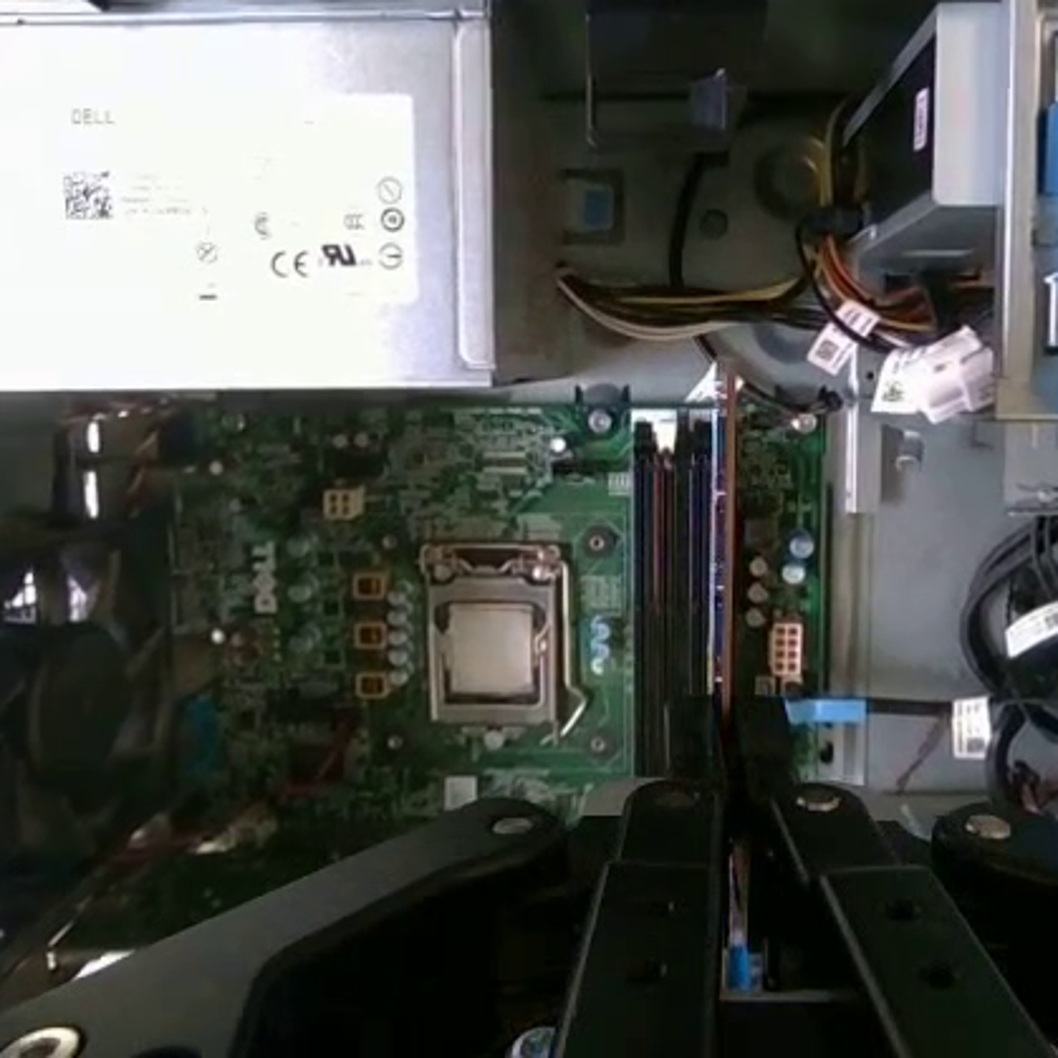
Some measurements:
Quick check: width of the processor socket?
Approx. 50 mm
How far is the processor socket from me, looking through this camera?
Approx. 357 mm
